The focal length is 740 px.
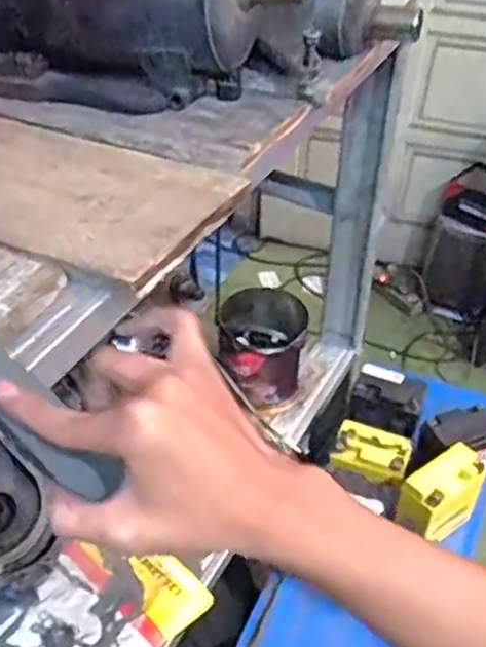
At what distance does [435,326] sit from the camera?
83.84 inches

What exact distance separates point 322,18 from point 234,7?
6.02 inches

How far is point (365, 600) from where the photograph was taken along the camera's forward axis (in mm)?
348

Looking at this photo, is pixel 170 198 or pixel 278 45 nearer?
pixel 170 198

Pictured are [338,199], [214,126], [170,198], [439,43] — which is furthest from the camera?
[439,43]

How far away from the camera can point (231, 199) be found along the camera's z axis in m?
0.615

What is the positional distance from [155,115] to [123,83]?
1.76 inches

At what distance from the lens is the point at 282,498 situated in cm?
35.4

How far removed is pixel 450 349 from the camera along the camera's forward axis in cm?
209.3

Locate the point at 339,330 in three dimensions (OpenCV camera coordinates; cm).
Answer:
(17.8, 1.4, 137.6)

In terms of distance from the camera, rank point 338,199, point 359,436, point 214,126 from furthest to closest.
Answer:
point 338,199 → point 359,436 → point 214,126

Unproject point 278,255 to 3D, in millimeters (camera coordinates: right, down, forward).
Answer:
(109, -205, 2283)

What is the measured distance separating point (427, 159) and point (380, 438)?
119.4cm

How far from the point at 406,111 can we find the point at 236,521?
1.841 m

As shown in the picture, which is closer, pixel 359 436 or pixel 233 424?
pixel 233 424

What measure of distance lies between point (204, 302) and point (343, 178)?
33.3 centimetres

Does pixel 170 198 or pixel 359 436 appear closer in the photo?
pixel 170 198

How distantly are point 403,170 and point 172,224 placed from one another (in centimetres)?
165.9

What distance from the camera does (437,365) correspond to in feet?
6.673

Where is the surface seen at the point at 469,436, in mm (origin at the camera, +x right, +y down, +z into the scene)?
(338, 171, 1109)

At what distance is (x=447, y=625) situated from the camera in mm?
338

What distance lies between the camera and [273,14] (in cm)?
75.0

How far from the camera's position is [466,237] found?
2.006m
